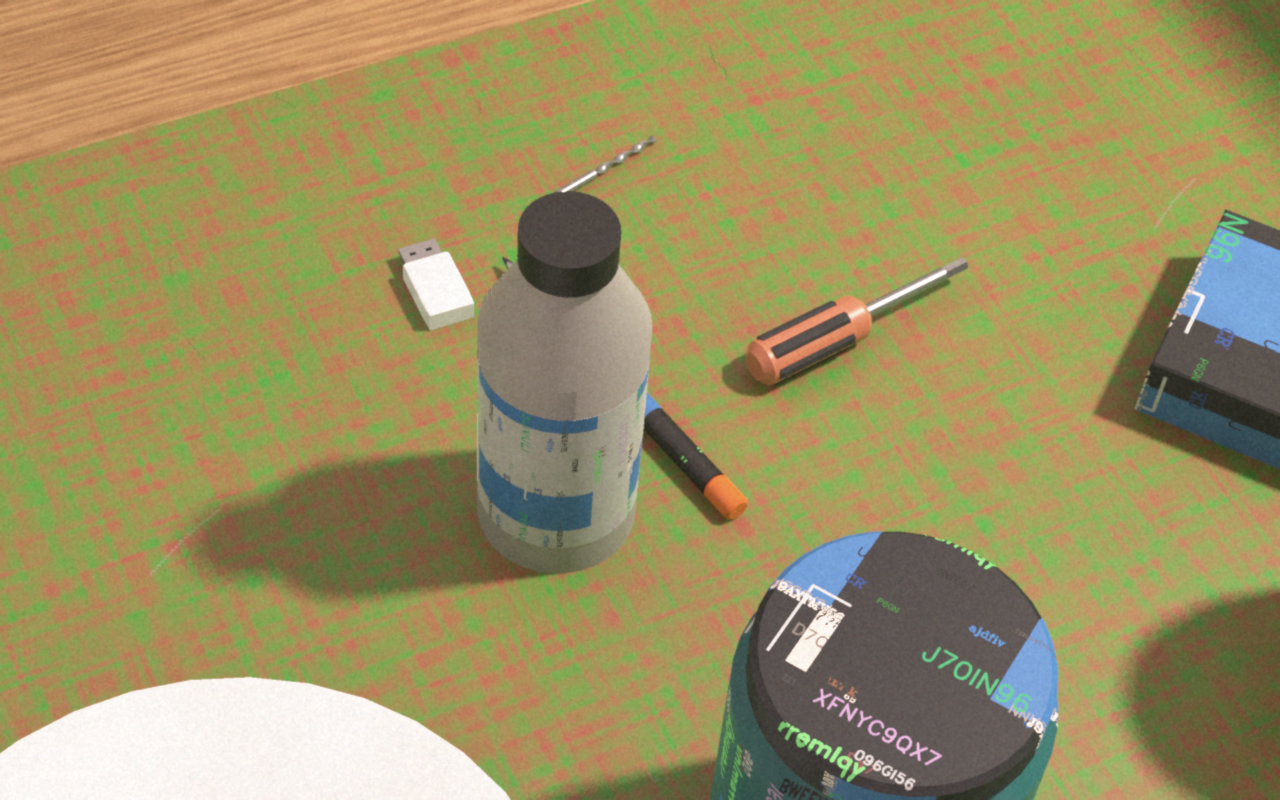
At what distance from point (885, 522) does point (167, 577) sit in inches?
9.42

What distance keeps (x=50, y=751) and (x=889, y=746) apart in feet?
0.861

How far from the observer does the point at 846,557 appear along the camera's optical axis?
25.08 inches

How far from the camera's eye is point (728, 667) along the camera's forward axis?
75.6cm

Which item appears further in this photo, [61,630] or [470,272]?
[470,272]

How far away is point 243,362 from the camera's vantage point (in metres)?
0.821

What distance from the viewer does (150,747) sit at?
711 millimetres

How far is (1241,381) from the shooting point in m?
0.806

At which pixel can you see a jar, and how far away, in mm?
[889, 680], 614 mm

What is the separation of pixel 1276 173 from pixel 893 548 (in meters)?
0.344

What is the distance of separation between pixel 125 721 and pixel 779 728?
0.220 m

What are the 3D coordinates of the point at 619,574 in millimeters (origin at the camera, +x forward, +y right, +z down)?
(776, -7, 58)

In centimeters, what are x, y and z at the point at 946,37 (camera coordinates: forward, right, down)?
(94.2, 12.3, -14.5)

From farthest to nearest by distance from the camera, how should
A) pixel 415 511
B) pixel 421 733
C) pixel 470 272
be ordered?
1. pixel 470 272
2. pixel 415 511
3. pixel 421 733

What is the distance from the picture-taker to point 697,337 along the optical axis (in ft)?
2.755

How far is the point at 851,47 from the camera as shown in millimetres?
936

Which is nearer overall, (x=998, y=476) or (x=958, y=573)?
(x=958, y=573)

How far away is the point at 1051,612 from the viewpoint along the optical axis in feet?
2.546
